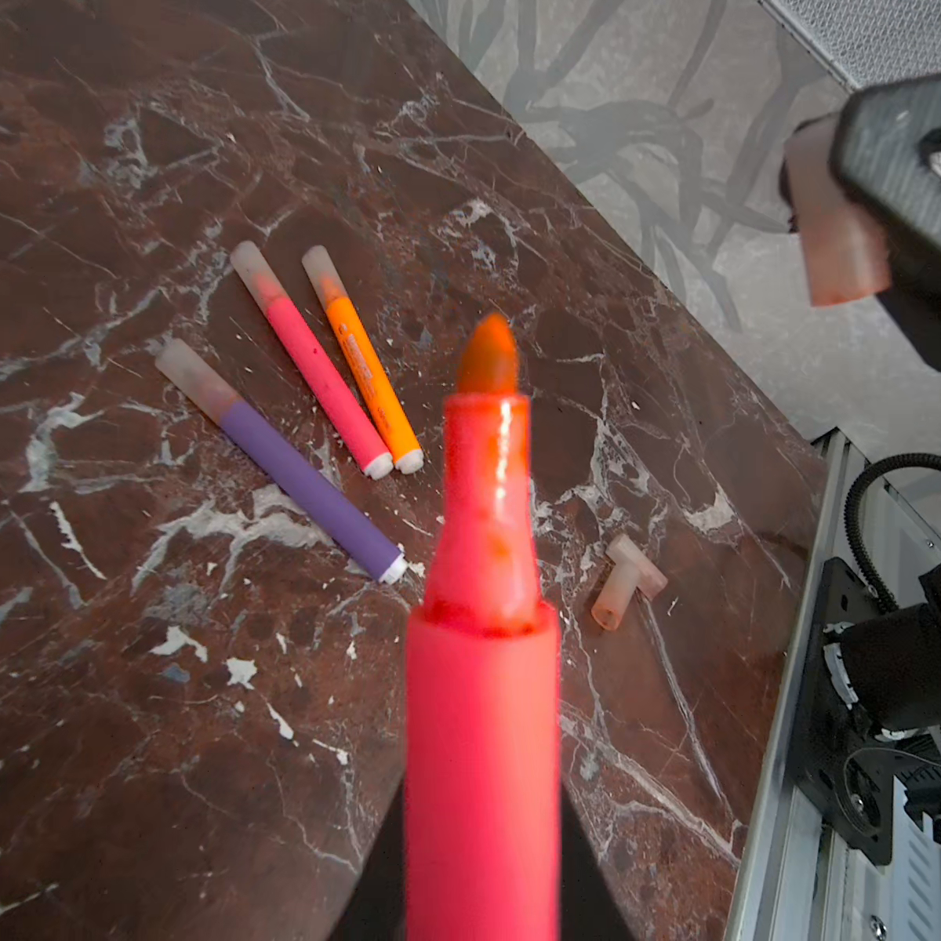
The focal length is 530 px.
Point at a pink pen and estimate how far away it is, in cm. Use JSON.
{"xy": [364, 442], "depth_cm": 24.9}
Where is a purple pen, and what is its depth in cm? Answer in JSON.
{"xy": [322, 501], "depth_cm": 22.3}
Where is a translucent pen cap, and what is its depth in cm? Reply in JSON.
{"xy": [181, 364], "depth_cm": 22.3}
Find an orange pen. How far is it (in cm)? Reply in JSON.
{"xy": [379, 397], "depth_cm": 26.6}
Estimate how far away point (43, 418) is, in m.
0.196
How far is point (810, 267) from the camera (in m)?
0.122
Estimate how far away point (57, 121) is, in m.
0.265
